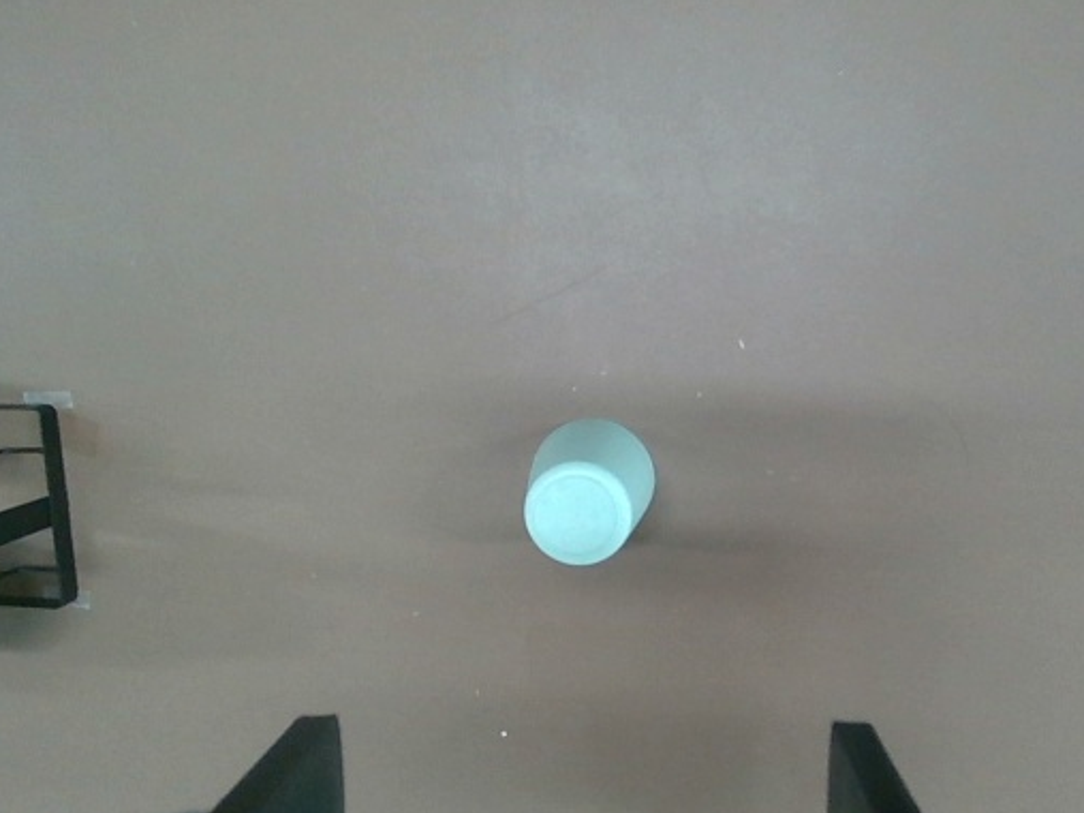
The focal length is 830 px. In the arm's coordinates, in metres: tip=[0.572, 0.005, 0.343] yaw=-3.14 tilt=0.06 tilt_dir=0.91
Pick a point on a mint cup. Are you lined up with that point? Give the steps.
Mint cup: pixel (584, 495)
Going straight down, the gripper lands at: (647, 443)
Gap right in the image ≈ -0.030 m
Gap up in the image ≈ -0.013 m
Image right, in the arm's axes = (cos(yaw), sin(yaw)) = (cos(-3.14), sin(-3.14)) = (-1.000, -0.002)
Image up, in the arm's axes = (-sin(yaw), cos(yaw)) = (0.002, -1.000)
Move = gap right · image right + gap up · image up = -0.030 · (-1.000, -0.002) + (-0.013) · (0.002, -1.000) = (0.030, 0.013) m
Target = tip + move = (0.572, 0.005) + (0.030, 0.013) = (0.602, 0.018) m
Length of the move = √(0.030² + 0.013²) = 0.033 m
Lined up (within 0.02 m)? 0.033 ≥ 0.02, so no
